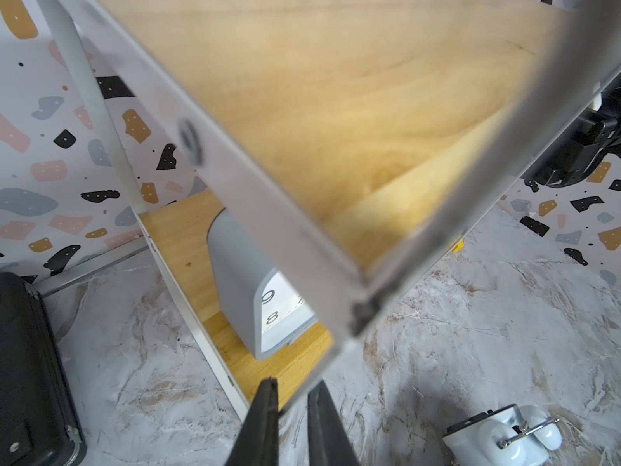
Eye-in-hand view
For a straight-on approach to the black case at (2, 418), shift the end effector 24.5 cm left and 13.4 cm down.
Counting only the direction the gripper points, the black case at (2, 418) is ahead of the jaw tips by 7.0 cm.
